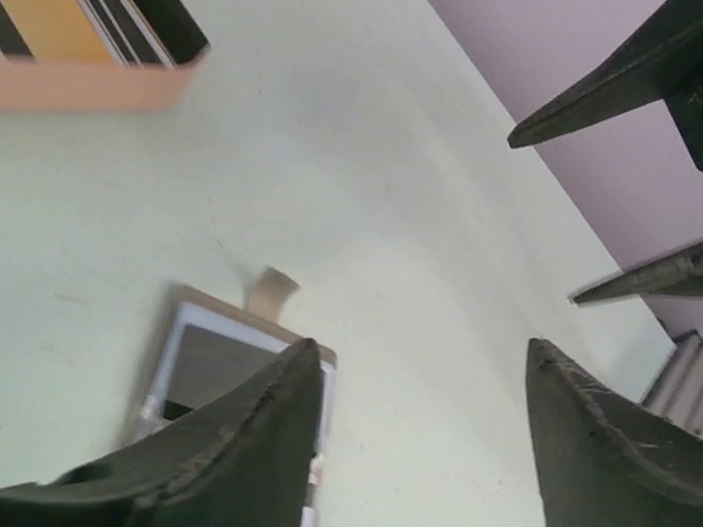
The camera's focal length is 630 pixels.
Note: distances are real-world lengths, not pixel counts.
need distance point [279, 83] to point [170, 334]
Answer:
Somewhere around 25.8 cm.
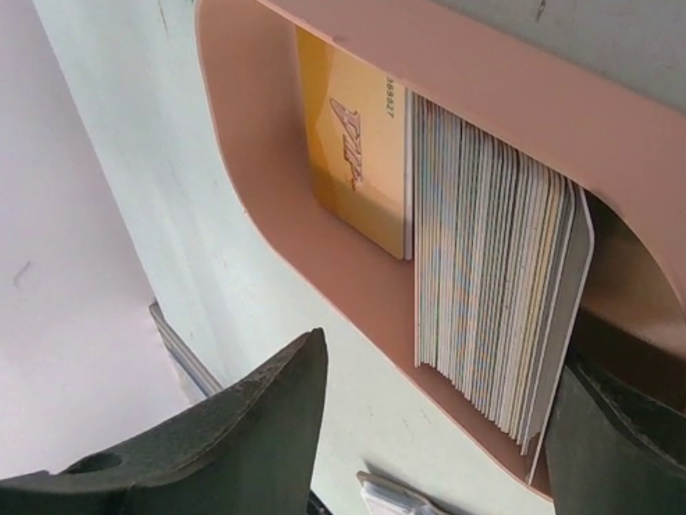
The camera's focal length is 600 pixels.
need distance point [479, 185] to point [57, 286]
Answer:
Somewhere around 74.9 cm.
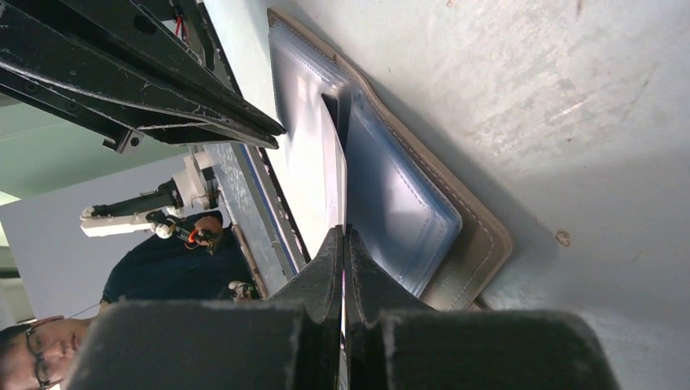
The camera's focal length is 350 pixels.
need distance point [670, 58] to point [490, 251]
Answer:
Somewhere around 6.1 cm.
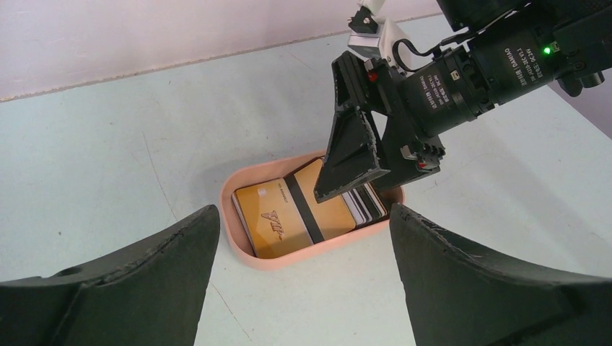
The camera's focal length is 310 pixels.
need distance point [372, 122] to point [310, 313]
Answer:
Somewhere around 18.6 cm.
